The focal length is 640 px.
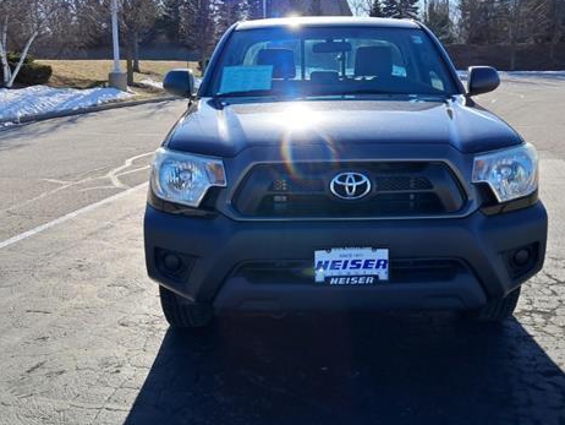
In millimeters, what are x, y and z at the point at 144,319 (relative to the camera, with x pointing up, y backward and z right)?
(-648, -3986, -837)

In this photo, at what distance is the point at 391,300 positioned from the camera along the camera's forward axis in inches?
112

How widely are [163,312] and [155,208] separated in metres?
0.97

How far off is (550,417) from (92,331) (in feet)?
8.28

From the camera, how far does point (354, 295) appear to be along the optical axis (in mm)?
2836

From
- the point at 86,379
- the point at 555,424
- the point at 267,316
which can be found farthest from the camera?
the point at 267,316

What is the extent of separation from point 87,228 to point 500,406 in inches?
169

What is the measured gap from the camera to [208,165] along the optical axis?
2964 mm

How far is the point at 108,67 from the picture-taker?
105 feet

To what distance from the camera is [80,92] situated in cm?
2030

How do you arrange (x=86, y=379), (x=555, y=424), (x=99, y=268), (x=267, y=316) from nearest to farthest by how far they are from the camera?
(x=555, y=424) < (x=86, y=379) < (x=267, y=316) < (x=99, y=268)

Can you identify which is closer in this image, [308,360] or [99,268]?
[308,360]

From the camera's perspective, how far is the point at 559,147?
1044cm

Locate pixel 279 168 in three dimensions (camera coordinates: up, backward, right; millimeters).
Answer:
(198, -2893, -13)

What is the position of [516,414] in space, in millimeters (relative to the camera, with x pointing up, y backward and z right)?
(-895, -2833, 1039)

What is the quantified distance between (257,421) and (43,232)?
151 inches

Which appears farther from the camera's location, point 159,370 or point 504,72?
point 504,72

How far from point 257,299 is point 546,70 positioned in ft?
178

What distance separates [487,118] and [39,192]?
19.0ft

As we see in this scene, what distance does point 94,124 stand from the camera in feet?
50.1

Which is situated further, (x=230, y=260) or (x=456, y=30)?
(x=456, y=30)

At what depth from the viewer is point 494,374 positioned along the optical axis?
319 centimetres

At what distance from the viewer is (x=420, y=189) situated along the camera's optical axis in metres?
2.87
